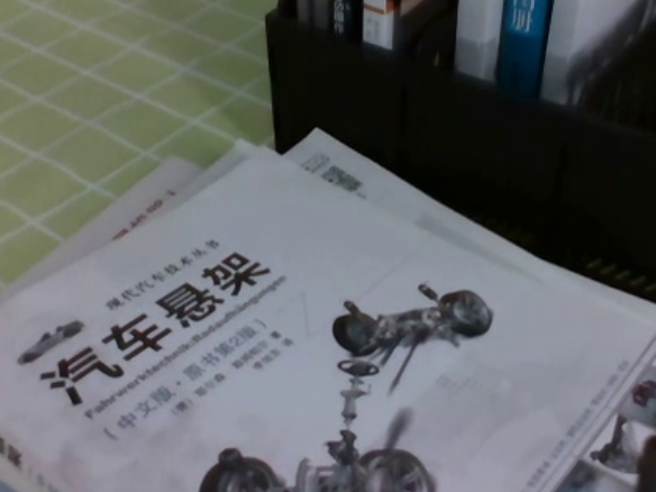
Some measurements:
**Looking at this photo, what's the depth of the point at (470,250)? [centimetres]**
39.9

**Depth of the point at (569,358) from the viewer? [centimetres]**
34.2

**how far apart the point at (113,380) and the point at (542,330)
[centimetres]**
15.7

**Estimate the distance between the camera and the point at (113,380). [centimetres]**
33.2

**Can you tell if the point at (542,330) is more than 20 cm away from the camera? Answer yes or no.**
yes

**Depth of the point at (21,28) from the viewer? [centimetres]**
64.3

